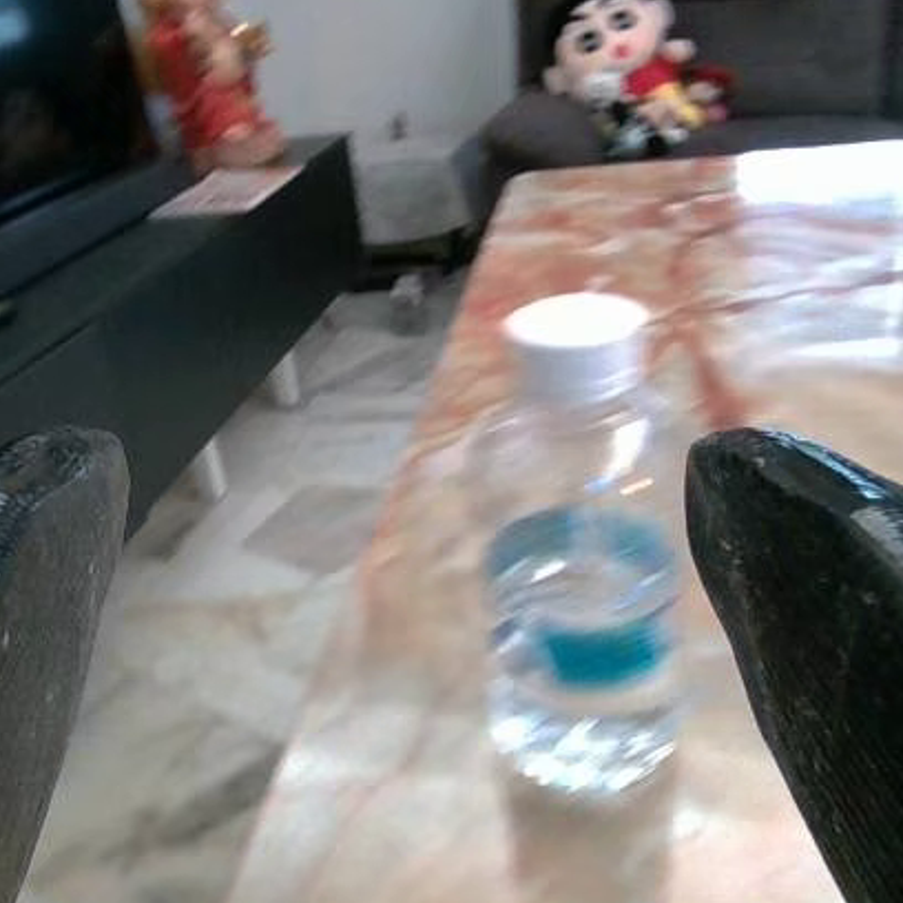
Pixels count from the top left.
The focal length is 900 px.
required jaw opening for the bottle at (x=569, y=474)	4.7 cm.
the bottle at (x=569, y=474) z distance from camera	22.4 cm.
